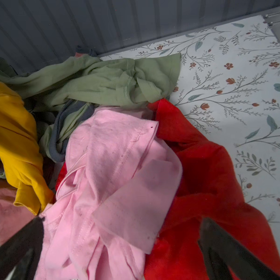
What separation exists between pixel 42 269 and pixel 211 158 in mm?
269

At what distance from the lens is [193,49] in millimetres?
394

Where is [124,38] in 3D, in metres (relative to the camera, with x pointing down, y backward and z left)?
(-0.290, -0.471, 0.050)

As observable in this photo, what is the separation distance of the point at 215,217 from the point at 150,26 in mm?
479

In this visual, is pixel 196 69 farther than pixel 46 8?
No

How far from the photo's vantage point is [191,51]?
394 mm

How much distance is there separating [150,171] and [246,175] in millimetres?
181

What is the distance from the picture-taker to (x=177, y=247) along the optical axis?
0.145 meters

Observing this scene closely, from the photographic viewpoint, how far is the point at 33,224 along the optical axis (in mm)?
78

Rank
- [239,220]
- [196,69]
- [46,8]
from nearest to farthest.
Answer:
1. [239,220]
2. [196,69]
3. [46,8]

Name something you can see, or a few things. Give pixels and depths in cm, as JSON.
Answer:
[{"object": "pink garment", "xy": [112, 169], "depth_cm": 17.8}]

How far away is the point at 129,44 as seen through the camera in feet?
1.596

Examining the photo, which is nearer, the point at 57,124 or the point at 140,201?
the point at 140,201

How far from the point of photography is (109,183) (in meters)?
0.171

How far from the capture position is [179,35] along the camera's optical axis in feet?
1.415

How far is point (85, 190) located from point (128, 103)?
0.145m

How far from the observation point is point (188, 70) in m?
0.370

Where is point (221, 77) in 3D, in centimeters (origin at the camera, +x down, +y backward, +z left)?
(-12.1, -34.2, -16.6)
